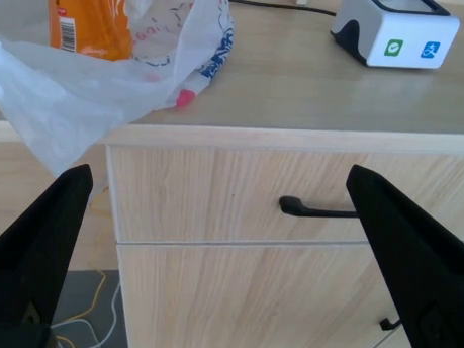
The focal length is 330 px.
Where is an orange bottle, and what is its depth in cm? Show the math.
Position in the image: (89, 21)
Endpoints: (51, 30), (128, 30)
Span in the image = 128 - 51 = 77 px
Real span ≈ 6.1 cm
Distance = focal length · real span / span in the image = 330 · 6.1 / 77 = 26.1 cm
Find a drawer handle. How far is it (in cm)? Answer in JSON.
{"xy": [293, 207], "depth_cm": 32.1}
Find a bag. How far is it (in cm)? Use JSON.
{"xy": [69, 95], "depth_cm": 19.5}
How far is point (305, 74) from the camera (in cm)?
35.8
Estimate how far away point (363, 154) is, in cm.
29.2
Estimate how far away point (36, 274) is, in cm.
8.4
